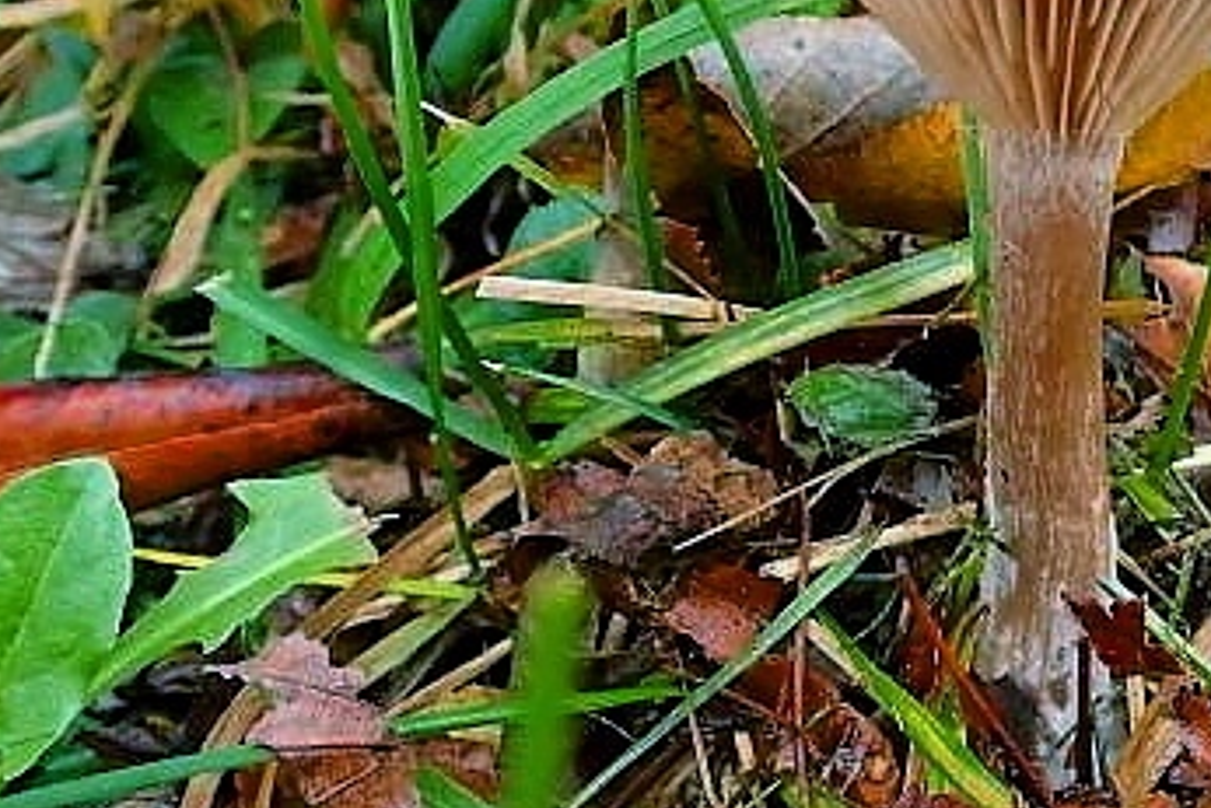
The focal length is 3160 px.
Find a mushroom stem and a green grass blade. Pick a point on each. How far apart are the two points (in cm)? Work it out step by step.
Mushroom stem: pixel (1048, 407), depth ~ 19.7 cm
Green grass blade: pixel (544, 120), depth ~ 21.9 cm
Difference across the image ~ 3.8 cm
Depth difference = 21.9 - 19.7 = 2.2 cm
Distance = sqrt(difference across the image**2 + depth difference**2) = sqrt(3.8**2 + 2.2**2) = 4.4 cm
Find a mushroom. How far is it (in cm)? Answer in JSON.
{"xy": [1069, 33], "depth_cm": 18.6}
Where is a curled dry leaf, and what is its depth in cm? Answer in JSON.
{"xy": [897, 124], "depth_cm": 22.3}
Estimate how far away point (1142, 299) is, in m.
0.224
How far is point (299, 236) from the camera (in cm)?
24.4
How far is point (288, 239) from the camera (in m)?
0.244
